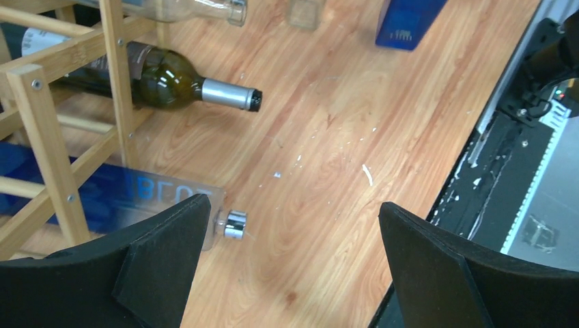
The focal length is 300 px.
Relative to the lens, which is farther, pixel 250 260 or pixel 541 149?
pixel 541 149

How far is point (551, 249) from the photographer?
455 millimetres

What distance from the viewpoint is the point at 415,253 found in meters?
0.102

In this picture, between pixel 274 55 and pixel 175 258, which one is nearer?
pixel 175 258

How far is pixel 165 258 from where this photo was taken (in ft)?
0.332

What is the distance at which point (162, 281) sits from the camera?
99mm

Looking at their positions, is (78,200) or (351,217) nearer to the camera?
(78,200)

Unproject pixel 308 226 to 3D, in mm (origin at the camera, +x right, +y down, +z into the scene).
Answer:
(21, 86, 427)

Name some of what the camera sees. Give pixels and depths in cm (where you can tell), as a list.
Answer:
- dark green wine bottle [167, 78]: 33.3 cm
- clear bottle [199, 9]

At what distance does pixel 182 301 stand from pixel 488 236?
0.480m

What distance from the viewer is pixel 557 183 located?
1.554 feet

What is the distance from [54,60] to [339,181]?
1.135 feet

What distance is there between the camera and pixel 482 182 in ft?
1.516

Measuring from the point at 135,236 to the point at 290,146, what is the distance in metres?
0.357

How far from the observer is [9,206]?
1.059 feet

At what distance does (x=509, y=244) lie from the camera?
45.0 centimetres

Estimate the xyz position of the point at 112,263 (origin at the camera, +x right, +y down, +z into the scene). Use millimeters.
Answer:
(-45, 24, 73)

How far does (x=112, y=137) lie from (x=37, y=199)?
0.101m
